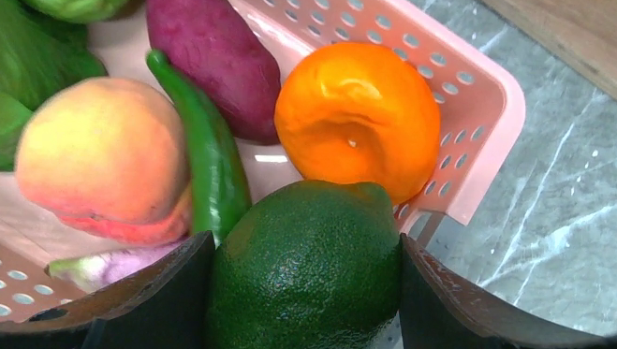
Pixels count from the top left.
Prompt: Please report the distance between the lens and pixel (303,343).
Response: I'd say 4.2 inches.

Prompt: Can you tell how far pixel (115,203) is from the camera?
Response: Pixel (115,203) sits about 6.5 inches away.

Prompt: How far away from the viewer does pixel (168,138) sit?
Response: Estimated at 6.8 inches.

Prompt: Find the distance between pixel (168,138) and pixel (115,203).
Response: About 1.3 inches, straight-line.

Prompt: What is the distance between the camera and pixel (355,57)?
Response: 6.9 inches from the camera.

